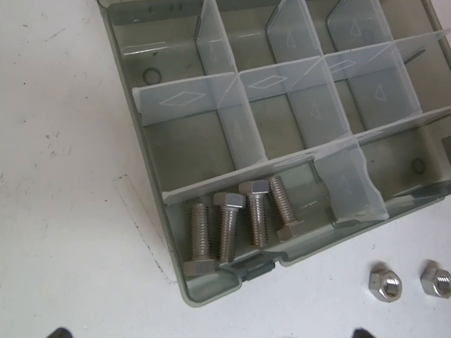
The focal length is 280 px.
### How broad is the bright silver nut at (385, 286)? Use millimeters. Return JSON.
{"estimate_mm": 29}

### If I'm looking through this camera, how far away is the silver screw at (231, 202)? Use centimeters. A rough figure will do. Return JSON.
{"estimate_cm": 21}

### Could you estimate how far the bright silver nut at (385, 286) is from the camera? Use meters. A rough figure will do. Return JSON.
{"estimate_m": 0.25}

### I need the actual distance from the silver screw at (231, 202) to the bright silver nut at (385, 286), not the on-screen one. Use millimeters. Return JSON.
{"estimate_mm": 164}

